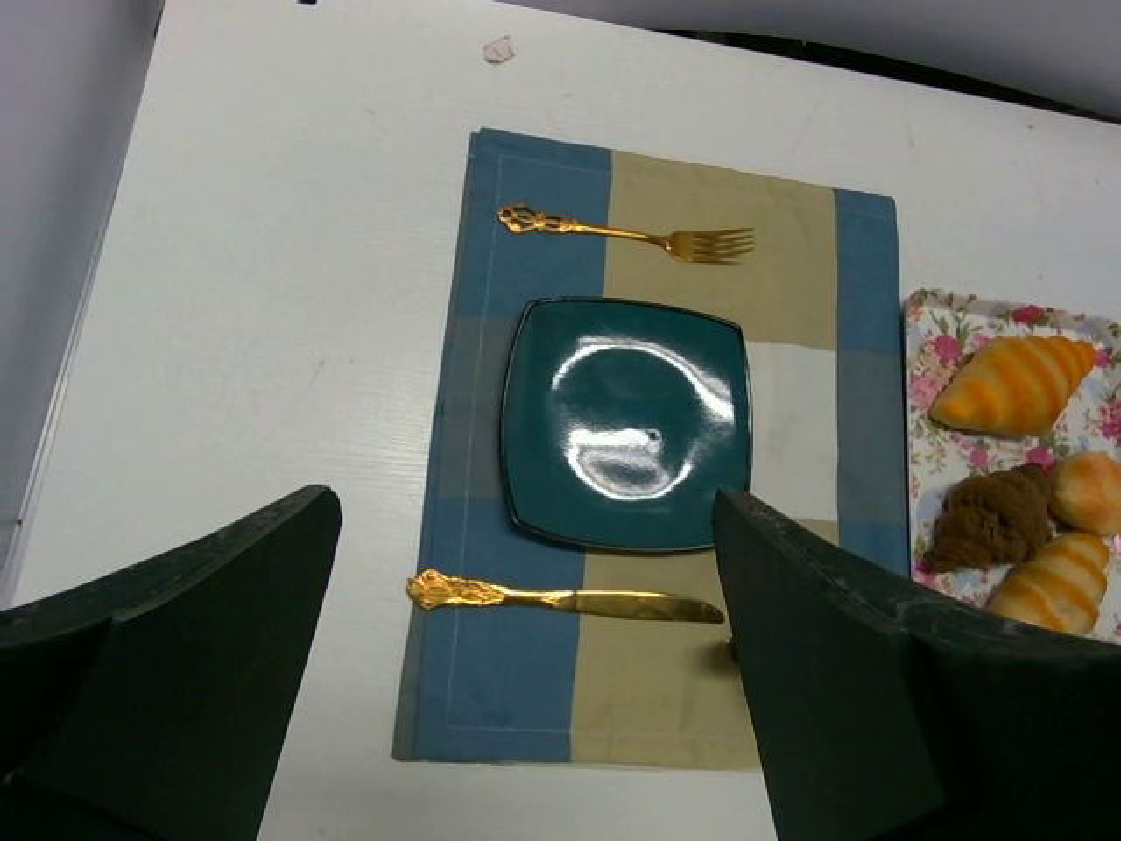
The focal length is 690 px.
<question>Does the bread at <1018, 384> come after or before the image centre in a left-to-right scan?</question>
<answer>after</answer>
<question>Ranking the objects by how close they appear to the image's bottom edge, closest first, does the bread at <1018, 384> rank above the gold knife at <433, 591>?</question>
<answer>no</answer>
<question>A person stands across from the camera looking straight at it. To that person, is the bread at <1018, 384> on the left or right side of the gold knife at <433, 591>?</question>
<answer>left</answer>
